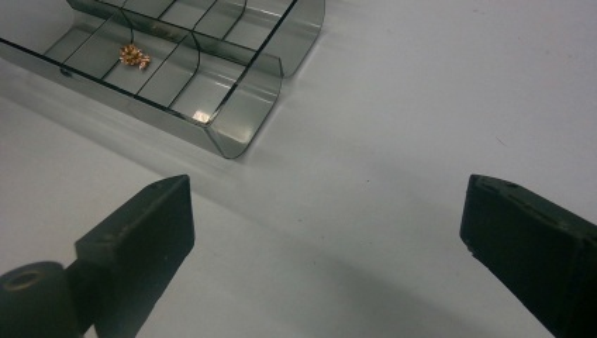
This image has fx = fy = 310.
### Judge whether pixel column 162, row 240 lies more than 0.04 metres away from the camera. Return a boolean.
true

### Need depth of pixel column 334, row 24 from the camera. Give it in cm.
It's about 21.5 centimetres away.

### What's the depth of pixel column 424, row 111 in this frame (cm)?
That's 17.6 centimetres.

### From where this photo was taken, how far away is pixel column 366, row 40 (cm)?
Depth: 20.6 centimetres.

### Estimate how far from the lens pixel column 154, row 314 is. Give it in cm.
The depth is 14.0 centimetres.

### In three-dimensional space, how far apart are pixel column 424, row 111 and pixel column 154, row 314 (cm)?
roughly 17.5 centimetres

